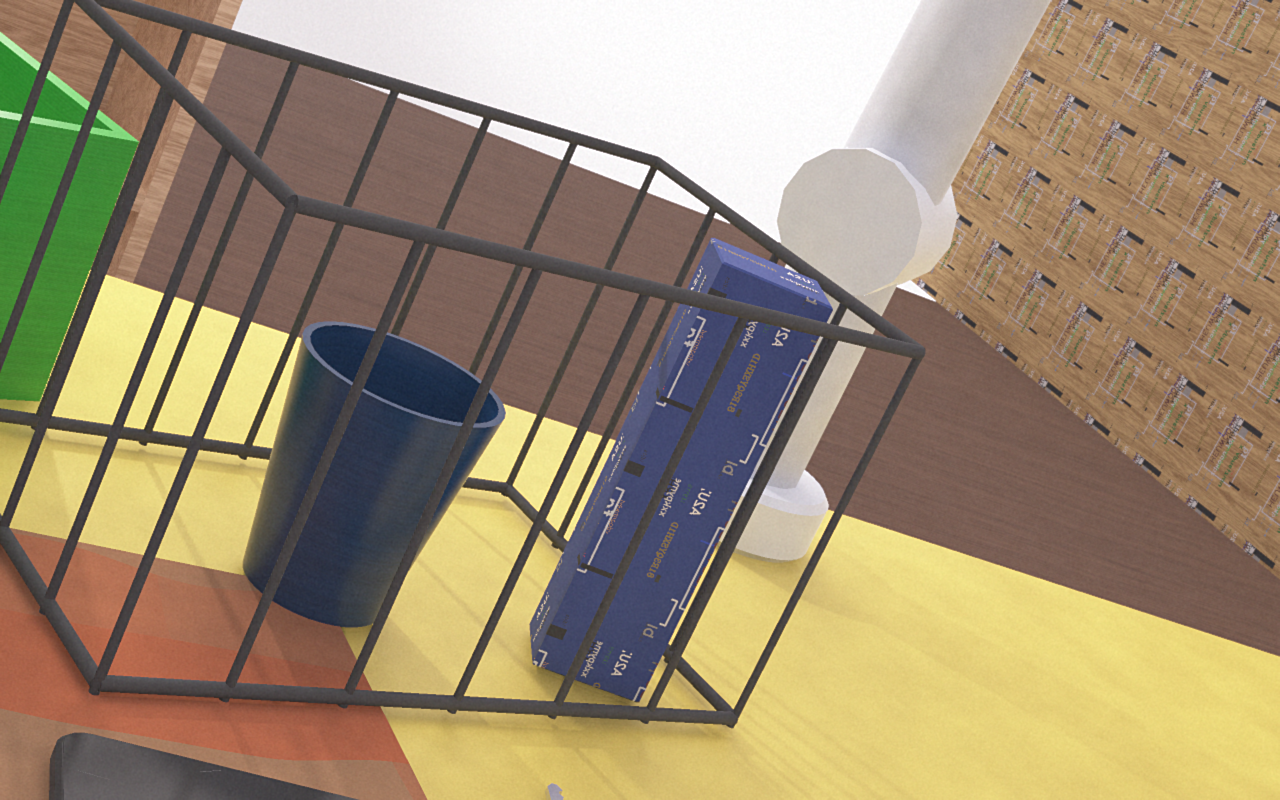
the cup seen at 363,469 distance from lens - 76.7 centimeters.
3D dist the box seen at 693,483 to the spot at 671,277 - 401.1 centimeters.
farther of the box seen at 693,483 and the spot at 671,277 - The spot at 671,277.
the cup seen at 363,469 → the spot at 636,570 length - 12.6 centimeters.
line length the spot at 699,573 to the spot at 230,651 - 19.3 centimeters.
